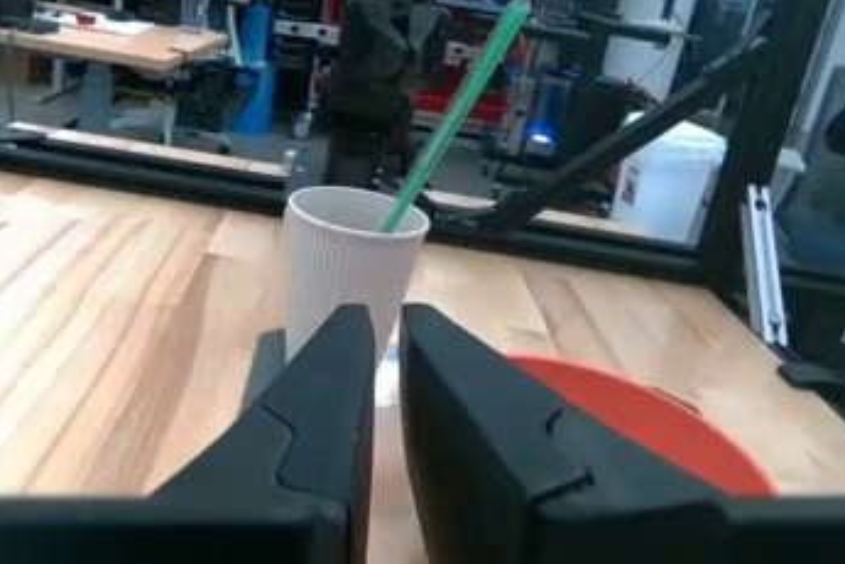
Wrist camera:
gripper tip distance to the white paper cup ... 13.0 inches.
